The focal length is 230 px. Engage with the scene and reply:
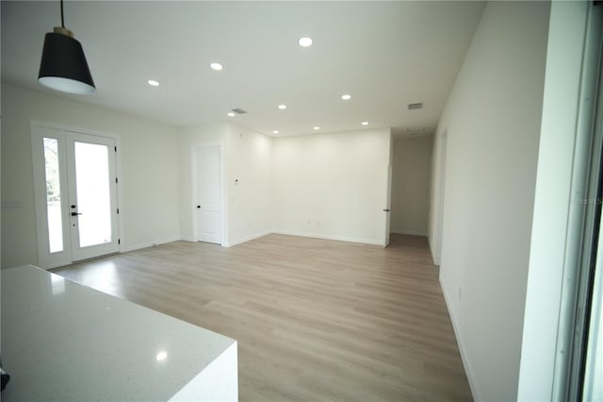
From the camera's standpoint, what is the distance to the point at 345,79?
306 cm

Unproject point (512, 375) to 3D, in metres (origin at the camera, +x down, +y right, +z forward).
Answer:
(0.83, 1.01, 1.09)

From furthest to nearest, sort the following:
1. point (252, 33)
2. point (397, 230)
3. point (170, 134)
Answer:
point (397, 230)
point (170, 134)
point (252, 33)

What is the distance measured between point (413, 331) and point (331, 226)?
409 centimetres

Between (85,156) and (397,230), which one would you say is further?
(397,230)

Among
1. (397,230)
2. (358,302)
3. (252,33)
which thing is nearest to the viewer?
(252,33)

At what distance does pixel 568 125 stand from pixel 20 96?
6111 millimetres

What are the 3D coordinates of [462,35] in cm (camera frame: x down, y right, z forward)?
(-155, 150, 213)

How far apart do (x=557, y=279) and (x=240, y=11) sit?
8.71 feet

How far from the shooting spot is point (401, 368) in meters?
1.86

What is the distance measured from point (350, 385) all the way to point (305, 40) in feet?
9.95

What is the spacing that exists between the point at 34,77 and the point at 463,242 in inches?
226

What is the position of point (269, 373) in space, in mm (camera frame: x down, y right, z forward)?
(1370, -251, 1813)

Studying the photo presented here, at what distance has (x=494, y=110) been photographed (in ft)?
4.94

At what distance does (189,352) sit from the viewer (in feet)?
2.49

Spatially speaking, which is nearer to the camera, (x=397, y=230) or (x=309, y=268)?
(x=309, y=268)

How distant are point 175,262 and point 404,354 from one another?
3988 mm

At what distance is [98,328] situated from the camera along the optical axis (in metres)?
0.90

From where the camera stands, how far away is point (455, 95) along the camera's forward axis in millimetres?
2906

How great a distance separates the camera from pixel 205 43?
2.35 meters

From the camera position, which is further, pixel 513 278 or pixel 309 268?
pixel 309 268

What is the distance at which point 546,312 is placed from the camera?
0.97 meters

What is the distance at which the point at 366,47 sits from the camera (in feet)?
7.73
